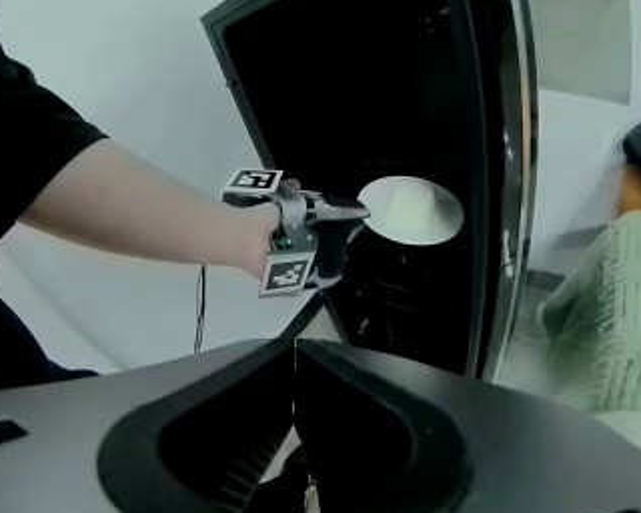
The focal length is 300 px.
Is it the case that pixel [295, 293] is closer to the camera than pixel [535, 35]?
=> No.
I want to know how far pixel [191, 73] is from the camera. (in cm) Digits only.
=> 61.6
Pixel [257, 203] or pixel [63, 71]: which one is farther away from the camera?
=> pixel [63, 71]
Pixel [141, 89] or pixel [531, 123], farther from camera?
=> pixel [141, 89]
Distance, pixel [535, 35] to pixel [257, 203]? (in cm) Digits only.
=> 30.2
